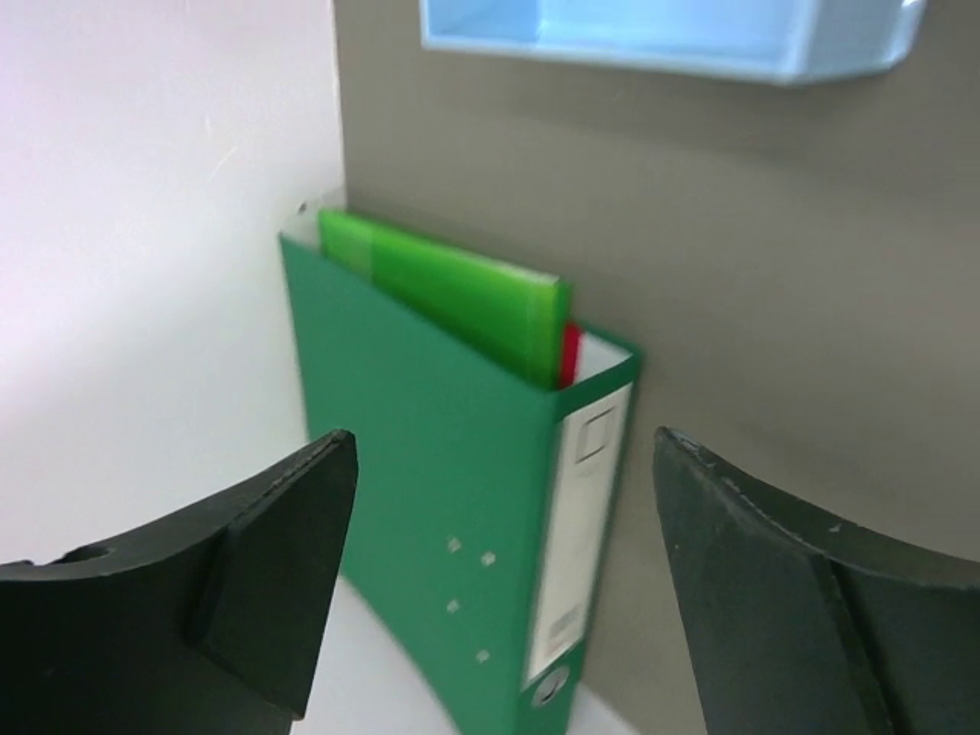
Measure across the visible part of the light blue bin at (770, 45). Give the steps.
Physical span ≈ 17.8 cm
Edge pixels: (424, 42), (913, 42)
Span in the image = 913 - 424 = 489 px
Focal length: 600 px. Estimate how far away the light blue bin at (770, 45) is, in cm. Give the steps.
Depth = focal length · physical span / span in the image = 600 · 17.8 / 489 = 21.8 cm
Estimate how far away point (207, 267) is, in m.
0.430
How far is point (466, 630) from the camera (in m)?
0.378
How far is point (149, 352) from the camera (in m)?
0.424
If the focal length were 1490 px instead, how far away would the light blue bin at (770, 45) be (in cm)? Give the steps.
Depth = focal length · physical span / span in the image = 1490 · 17.8 / 489 = 54.2 cm
